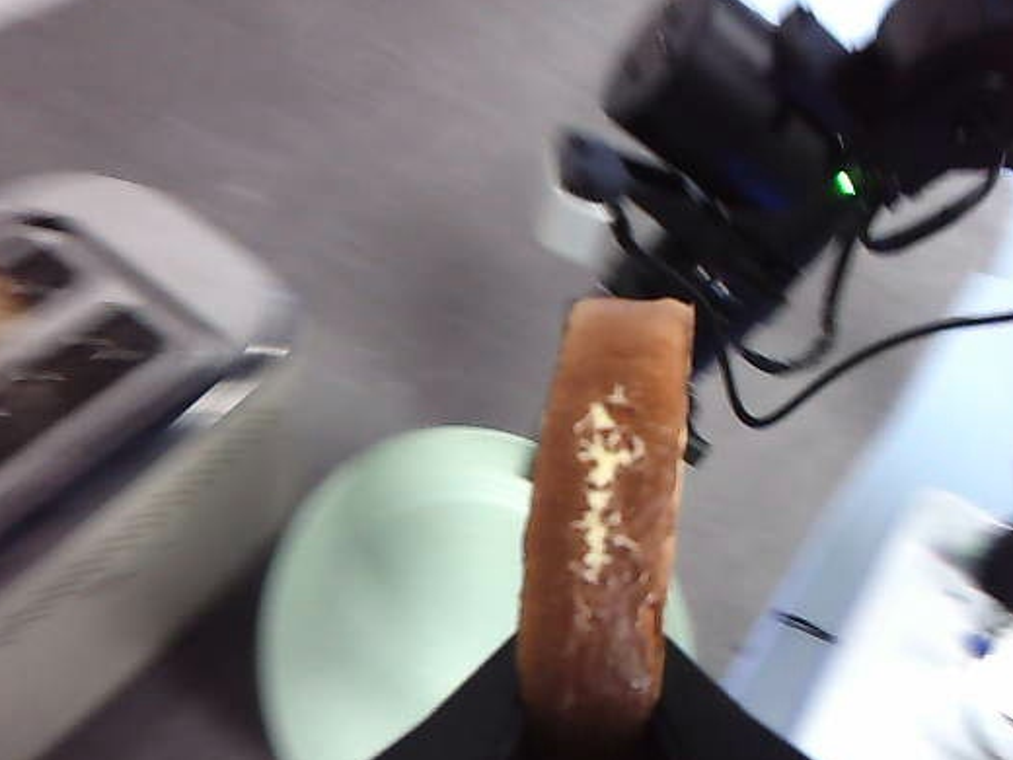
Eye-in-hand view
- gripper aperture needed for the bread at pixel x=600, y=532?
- Close to 1.5 centimeters.
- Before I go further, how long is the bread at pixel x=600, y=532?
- Roughly 5.1 centimeters at its longest.
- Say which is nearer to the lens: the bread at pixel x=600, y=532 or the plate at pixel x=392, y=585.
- Looks like the bread.
